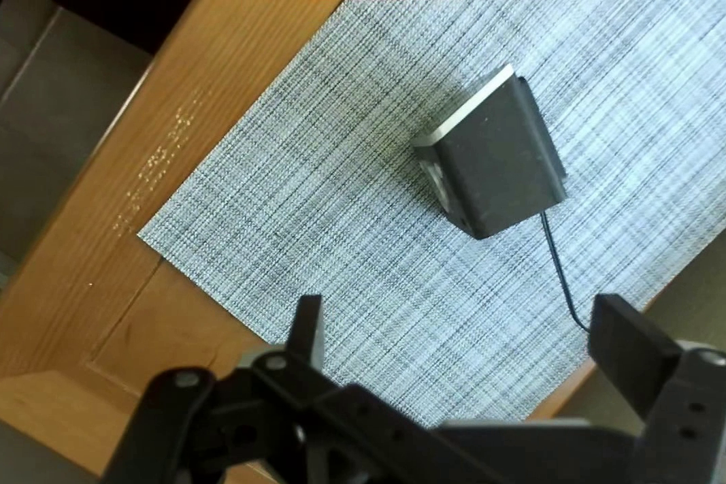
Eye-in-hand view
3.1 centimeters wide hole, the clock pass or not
no
